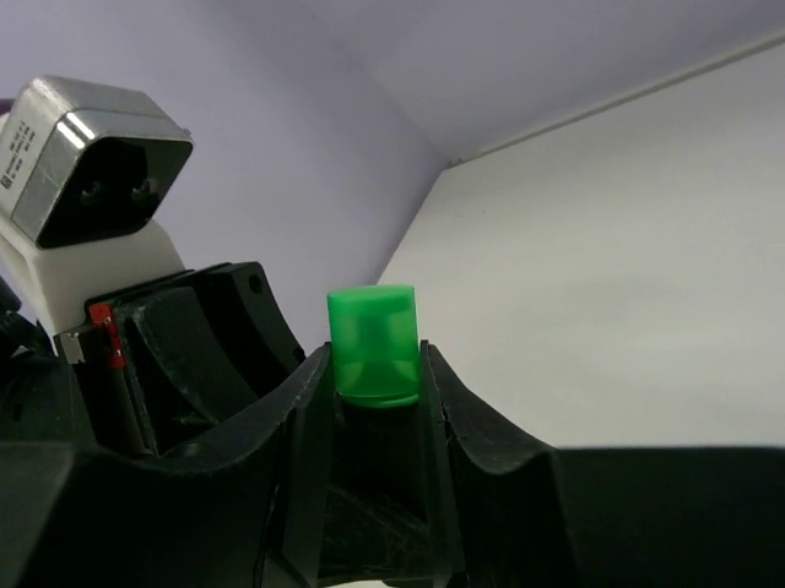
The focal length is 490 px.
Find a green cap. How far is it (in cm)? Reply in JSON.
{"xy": [374, 341], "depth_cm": 13.7}
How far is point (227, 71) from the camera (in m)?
0.693
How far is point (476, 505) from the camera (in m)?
0.047
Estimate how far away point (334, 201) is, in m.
0.791
